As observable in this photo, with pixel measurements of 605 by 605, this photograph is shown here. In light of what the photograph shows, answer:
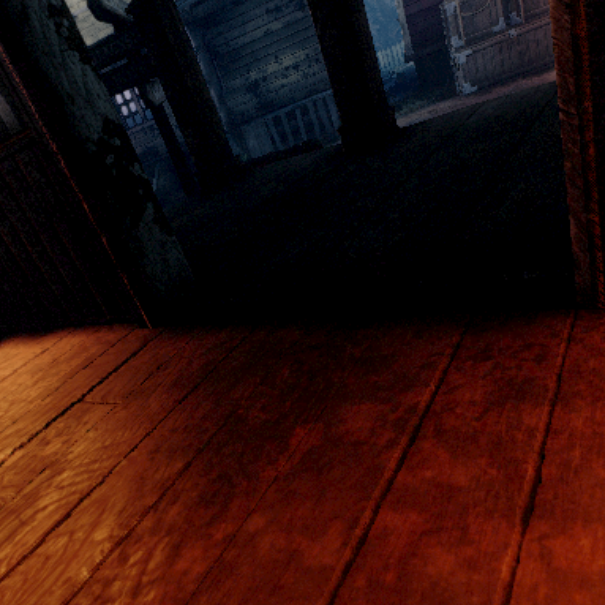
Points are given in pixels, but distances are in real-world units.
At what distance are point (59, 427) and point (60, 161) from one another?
3.14 feet

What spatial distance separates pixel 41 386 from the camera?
1.94m

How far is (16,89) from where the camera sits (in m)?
1.77

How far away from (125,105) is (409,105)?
828 cm

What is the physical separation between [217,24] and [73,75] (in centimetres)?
1361

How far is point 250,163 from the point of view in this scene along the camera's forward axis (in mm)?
6987

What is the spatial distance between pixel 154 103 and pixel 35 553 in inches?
248

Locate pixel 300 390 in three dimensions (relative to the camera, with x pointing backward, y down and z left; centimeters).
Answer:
(-129, 24, 1)

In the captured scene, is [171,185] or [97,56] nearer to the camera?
[97,56]

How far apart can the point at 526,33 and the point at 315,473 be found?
1198 centimetres

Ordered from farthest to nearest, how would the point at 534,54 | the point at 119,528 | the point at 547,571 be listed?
the point at 534,54
the point at 119,528
the point at 547,571

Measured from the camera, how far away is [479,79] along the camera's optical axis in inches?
437

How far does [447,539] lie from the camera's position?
77cm

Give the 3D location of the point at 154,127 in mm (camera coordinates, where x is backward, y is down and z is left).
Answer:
(-15278, -5064, 4428)

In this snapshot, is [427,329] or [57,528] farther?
[427,329]

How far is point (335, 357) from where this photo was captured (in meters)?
1.38

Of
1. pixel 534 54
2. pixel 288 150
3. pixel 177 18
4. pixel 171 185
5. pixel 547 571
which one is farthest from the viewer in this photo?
pixel 171 185

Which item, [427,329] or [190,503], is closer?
[190,503]

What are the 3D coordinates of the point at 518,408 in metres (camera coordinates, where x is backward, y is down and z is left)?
(-0.98, 0.21, -0.42)

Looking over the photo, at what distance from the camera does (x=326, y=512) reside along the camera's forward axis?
894 mm

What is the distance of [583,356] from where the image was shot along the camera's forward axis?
1.06 meters

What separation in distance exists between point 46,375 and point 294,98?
535 inches

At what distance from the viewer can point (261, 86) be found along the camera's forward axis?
14.3 metres
